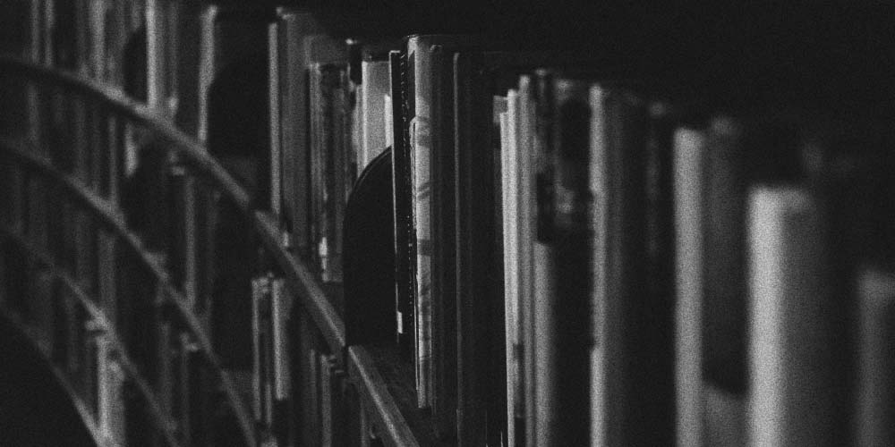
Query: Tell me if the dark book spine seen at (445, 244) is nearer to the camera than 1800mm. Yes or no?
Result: Yes
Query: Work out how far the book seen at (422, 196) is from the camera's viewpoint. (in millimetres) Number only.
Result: 1254
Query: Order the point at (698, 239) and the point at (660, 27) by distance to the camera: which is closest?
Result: point at (698, 239)
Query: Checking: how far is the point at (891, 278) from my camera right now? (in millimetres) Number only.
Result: 771
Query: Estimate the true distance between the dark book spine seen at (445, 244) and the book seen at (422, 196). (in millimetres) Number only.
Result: 53
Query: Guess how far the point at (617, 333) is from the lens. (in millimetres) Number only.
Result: 933
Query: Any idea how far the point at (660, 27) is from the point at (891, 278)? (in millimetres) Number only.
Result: 465
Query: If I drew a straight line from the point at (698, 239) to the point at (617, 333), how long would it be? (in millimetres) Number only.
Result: 102
